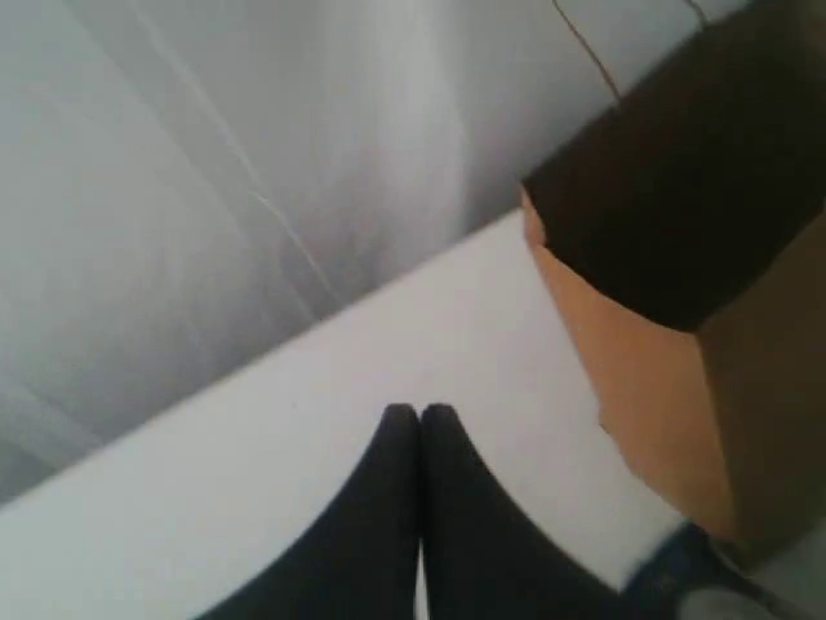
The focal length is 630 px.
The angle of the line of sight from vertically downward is 46°.
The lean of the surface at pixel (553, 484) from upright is 90°.
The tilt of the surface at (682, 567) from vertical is 77°.
